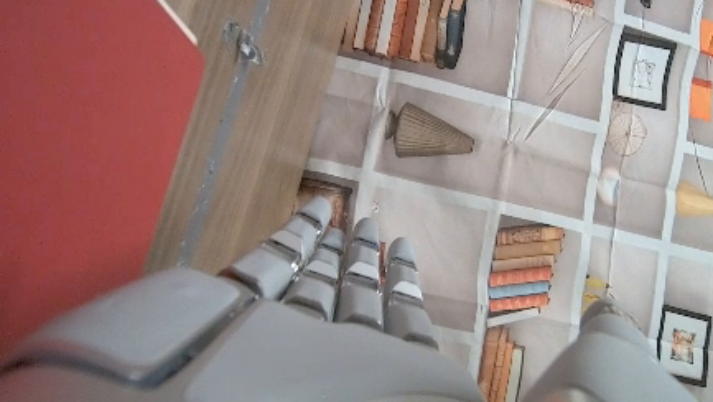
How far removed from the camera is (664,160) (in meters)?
0.533

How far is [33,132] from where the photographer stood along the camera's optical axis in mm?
103

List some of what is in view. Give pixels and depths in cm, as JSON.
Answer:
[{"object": "red notebook", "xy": [12, 160], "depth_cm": 9.9}]

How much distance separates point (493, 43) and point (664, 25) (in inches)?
11.63

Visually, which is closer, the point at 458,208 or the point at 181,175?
the point at 181,175

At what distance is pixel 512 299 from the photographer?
520mm

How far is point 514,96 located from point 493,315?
1.030 feet

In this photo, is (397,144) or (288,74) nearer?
(288,74)

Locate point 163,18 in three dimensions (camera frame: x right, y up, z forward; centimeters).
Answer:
(-6.1, 5.4, 13.8)

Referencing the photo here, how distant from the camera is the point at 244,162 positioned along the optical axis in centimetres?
33.0

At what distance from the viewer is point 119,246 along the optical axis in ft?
0.455

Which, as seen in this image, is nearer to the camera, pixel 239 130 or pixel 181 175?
pixel 181 175

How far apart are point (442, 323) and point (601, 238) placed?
285 millimetres

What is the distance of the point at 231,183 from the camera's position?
313 millimetres

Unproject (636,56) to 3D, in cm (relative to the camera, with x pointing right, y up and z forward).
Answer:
(45.5, 21.7, 55.2)

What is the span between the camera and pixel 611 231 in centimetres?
52.4

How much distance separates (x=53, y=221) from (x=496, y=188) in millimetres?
519

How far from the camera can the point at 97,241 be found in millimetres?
129
